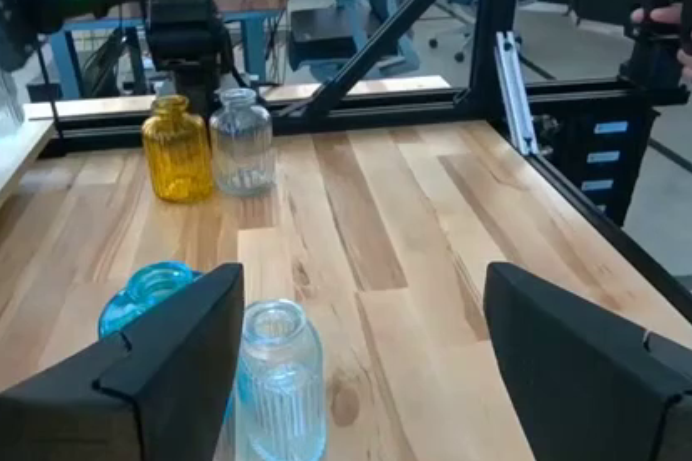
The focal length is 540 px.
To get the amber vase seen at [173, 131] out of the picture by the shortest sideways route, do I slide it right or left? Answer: left
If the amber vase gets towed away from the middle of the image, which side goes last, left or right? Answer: right
